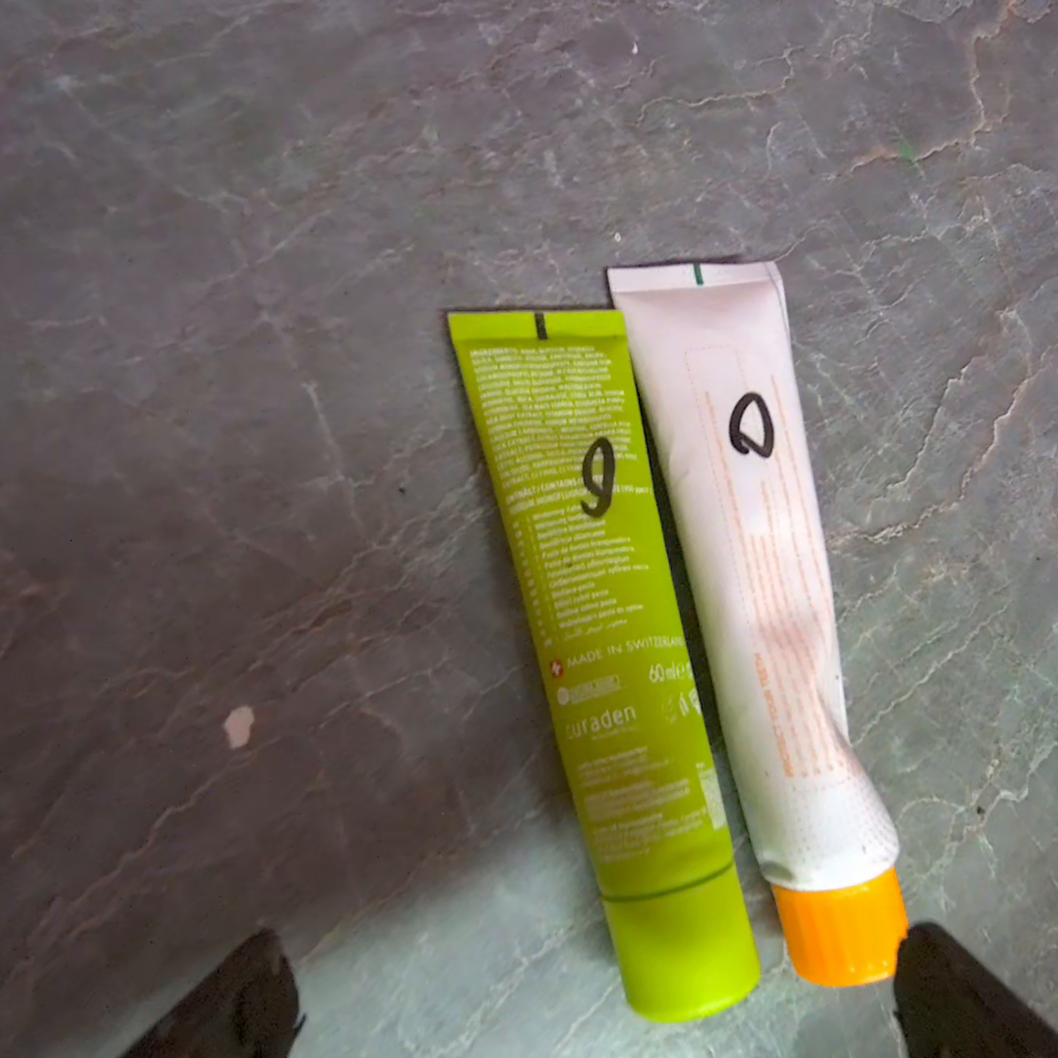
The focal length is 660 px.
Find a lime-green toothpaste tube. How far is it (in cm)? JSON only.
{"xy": [545, 366], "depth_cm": 16.3}
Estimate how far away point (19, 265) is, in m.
0.13
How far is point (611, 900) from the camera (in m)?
0.13
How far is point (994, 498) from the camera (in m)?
0.22
